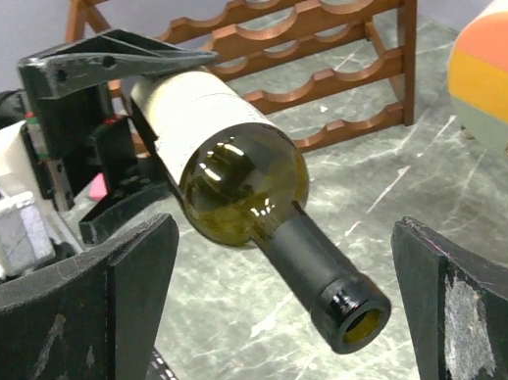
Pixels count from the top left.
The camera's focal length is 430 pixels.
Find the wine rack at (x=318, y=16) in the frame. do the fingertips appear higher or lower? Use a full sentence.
The fingertips are lower in the frame.

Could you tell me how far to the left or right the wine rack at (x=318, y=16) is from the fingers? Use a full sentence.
To line the gripper up with the wine rack, it needs to move 24 mm right.

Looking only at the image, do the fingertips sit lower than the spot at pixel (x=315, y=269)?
No.

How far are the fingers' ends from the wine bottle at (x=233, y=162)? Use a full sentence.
The gap between the jaw tips and the wine bottle at (x=233, y=162) is about 81 mm.

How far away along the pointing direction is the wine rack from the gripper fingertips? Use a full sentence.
Moving straight along its axis, the tool tip reaches the level of the wine rack after 351 mm.

